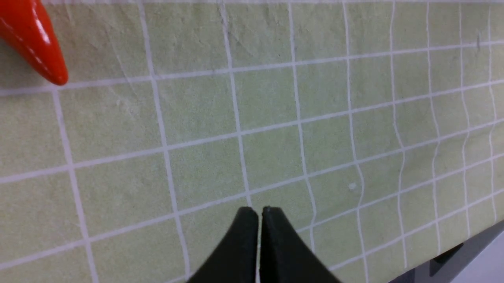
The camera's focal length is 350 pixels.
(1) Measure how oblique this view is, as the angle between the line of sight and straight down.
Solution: 30°
